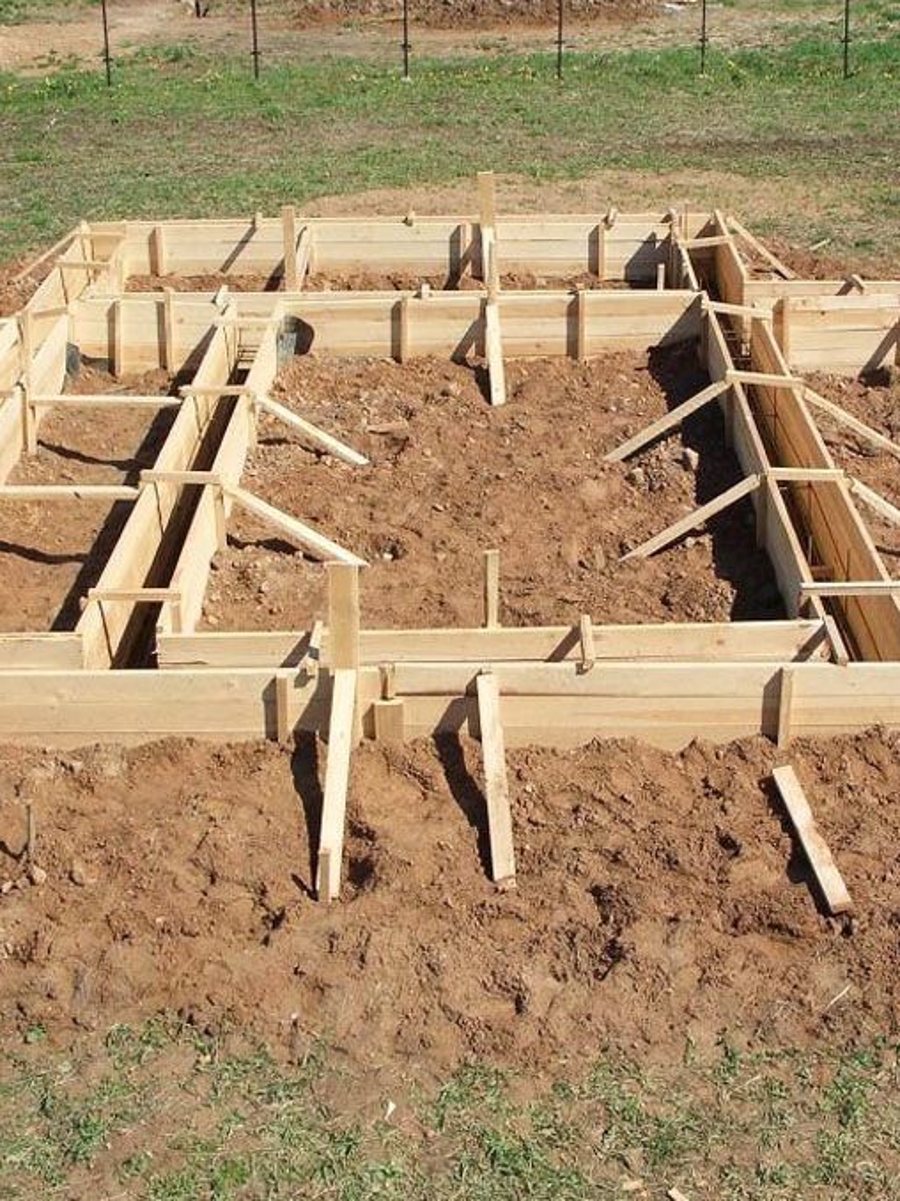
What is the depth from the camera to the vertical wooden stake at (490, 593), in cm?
830.9
